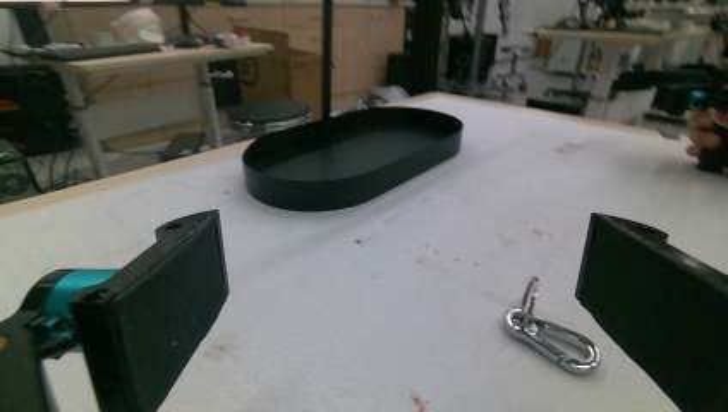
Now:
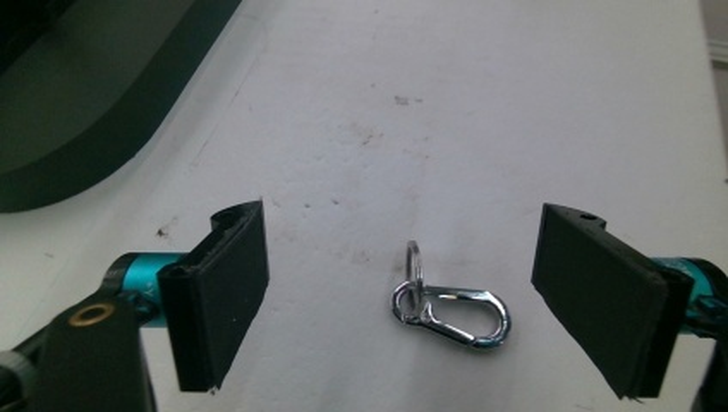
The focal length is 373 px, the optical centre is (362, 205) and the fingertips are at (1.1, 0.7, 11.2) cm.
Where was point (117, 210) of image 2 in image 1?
[336, 224]
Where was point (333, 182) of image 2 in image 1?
[478, 254]
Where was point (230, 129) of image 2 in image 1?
[417, 212]
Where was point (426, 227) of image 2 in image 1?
[541, 292]
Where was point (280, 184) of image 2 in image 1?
[442, 244]
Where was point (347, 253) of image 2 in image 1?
[478, 289]
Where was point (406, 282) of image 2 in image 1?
[519, 309]
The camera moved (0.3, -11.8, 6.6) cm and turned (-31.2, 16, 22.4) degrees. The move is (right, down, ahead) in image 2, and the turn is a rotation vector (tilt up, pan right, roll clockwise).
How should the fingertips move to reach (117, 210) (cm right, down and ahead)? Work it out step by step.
Match in image 1: (336, 224)
Lens distortion: small
Corrected for the turn = (336, 224) rotated by (31.2, -16, -22.4) degrees = (182, 38)
Shift in y = 38 - 210 = -172 px
Pixels from centre = 38 - 205 = -167 px
Depth = (focal length * move down - pixels from centre * move ahead) / shift = (373 * (-11.8) - (-167) * 6.6) / (-172) = (-4401.4 - (-1102.2)) / (-172) = -3299.2 / (-172) = 19.2 cm
Right of the camera = (x - centre x) * depth / focal length = (117 - 362) * 19.2 / 373 = -12.6 cm
Down from the camera = (y - centre y) * depth / focal length = (210 - 205) * 19.2 / 373 = 0.3 cm
From the fingertips = (right, down, depth) - fingertips = (-12.6, 0.3, 19.2) - (1.1, 0.7, 11.2) = (-13.7, -0.4, 8.0) cm
Between the fingers? no
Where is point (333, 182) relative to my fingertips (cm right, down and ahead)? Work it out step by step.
Match in image 1: (478, 254)
Lens distortion: small
Corrected for the turn = (478, 254) rotated by (31.2, -16, -22.4) degrees = (345, 16)
Shift in y = 16 - 182 = -166 px
Pixels from centre = 16 - 205 = -189 px
Depth = (focal length * move down - pixels from centre * move ahead) / shift = (373 * (-11.8) - (-189) * 6.6) / (-166) = (-4401.4 - (-1247.4)) / (-166) = -3154 / (-166) = 19.0 cm
Right of the camera = (x - centre x) * depth / focal length = (333 - 362) * 19.0 / 373 = -1.5 cm
Down from the camera = (y - centre y) * depth / focal length = (182 - 205) * 19.0 / 373 = -1.2 cm
From the fingertips = (right, down, depth) - fingertips = (-1.5, -1.2, 19.0) - (1.1, 0.7, 11.2) = (-2.6, -1.9, 7.8) cm
Between the fingers? no
